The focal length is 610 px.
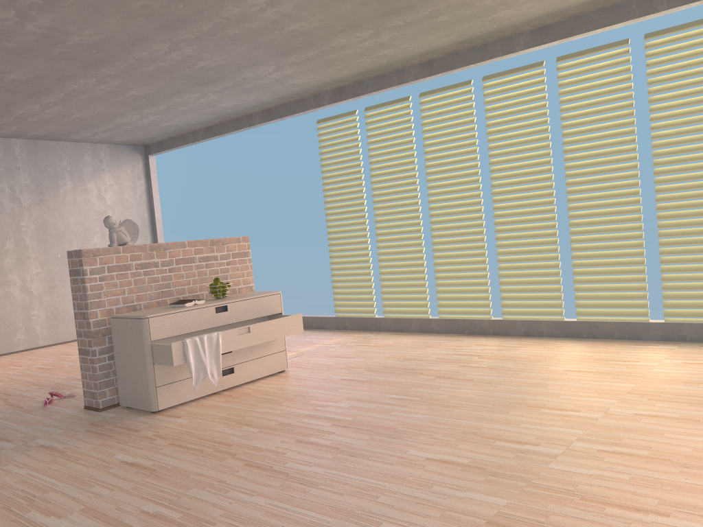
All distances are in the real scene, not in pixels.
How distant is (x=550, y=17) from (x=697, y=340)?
2590 mm

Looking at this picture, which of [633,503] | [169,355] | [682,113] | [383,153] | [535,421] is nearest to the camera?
[633,503]

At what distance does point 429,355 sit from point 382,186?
1931mm

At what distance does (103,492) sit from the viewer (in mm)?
2575

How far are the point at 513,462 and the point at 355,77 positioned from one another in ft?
13.9

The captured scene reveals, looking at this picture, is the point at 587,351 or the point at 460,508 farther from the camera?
the point at 587,351

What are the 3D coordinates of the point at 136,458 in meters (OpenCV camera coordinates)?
(-1.04, 0.95, 2.96)

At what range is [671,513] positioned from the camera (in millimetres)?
1950

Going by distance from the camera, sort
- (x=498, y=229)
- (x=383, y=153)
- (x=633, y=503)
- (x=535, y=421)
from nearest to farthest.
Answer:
(x=633, y=503), (x=535, y=421), (x=498, y=229), (x=383, y=153)

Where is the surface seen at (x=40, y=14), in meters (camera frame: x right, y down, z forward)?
(-1.85, -1.49, 3.63)

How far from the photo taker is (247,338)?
160 inches

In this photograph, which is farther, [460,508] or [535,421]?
[535,421]

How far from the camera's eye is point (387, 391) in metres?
3.77

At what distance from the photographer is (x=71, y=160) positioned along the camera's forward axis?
7576 mm

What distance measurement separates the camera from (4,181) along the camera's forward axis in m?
6.97

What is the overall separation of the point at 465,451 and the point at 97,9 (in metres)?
3.25

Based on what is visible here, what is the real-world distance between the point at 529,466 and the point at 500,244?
301cm

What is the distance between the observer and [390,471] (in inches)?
98.9

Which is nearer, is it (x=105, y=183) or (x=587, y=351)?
(x=587, y=351)

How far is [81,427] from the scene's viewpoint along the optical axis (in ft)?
11.9

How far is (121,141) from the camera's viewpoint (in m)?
7.84

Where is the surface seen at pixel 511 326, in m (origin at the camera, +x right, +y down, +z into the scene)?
(1.36, 0.54, 5.19)

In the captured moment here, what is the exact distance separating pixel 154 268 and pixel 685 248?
3.77 m
